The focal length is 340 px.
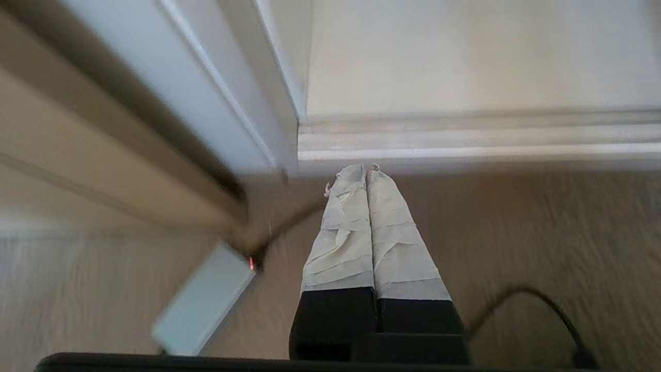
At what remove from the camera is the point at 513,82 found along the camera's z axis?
0.722 m

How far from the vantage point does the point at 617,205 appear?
2.257 ft

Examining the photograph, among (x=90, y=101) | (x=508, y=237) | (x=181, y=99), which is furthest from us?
(x=508, y=237)

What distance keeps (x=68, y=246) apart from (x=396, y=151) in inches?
31.51

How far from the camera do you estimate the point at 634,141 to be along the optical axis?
0.660 meters

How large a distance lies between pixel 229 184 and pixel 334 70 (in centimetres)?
35.9

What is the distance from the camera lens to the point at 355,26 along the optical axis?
2.673ft

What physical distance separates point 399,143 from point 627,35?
22.10 inches

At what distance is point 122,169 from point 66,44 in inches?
5.92

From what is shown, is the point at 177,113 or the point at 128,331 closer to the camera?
the point at 177,113

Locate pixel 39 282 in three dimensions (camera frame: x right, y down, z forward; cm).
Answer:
(-67.6, 21.5, 77.4)

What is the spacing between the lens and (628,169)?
27.84 inches

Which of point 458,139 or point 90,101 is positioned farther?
point 458,139

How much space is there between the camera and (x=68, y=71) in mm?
316

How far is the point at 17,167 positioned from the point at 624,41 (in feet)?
3.661

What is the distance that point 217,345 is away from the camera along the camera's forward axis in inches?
26.60

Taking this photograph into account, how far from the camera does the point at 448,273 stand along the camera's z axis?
68.1cm

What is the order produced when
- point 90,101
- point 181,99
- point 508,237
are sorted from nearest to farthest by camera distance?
point 90,101 → point 181,99 → point 508,237

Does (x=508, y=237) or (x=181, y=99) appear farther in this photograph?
(x=508, y=237)

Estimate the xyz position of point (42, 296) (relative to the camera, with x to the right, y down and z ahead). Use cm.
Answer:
(-66.0, 24.3, 76.3)

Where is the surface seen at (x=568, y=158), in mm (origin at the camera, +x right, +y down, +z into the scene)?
(488, -65, 682)

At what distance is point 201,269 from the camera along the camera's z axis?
0.673 m

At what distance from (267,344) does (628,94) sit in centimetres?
89.8
